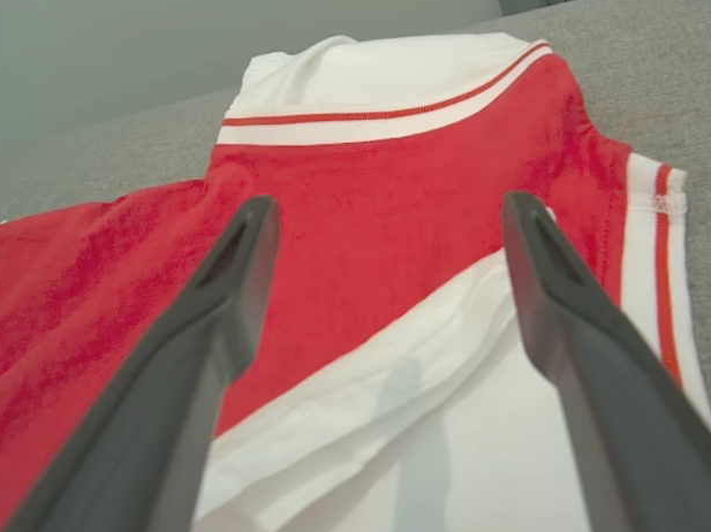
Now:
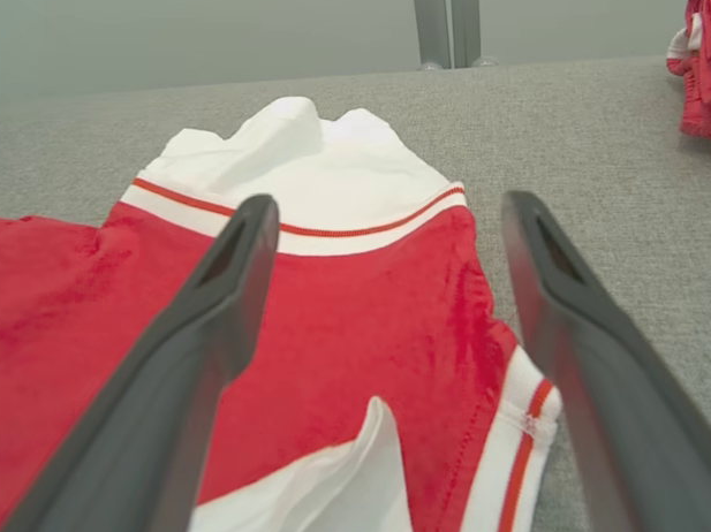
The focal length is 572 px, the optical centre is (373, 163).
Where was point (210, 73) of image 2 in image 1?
[252, 30]
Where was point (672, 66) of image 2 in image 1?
out of view
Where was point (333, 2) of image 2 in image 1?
out of view
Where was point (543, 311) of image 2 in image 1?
on the gripper
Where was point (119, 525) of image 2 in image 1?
on the gripper
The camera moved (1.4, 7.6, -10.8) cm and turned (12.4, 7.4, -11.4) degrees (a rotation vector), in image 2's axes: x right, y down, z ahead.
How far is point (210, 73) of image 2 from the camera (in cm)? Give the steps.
Same point in image 1: (252, 30)
Lens distortion: small
With the camera's turn undone = (252, 30) rotated by (-12.4, -7.4, 11.4) degrees = (194, 125)
Disparity in y = 125 - 73 = 52 px
Pixels from centre = 125 - 163 = -38 px
Depth = (focal length * move down - pixels from centre * move ahead) / disparity = (572 * 7.6 - (-38) * (-10.8)) / 52 = (4347.2 - 410.4) / 52 = 3936.8 / 52 = 75.7 cm
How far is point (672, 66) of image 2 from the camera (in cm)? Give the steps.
Same point in image 1: out of view, so can't triangulate
Estimated depth ≈ 32.1 cm
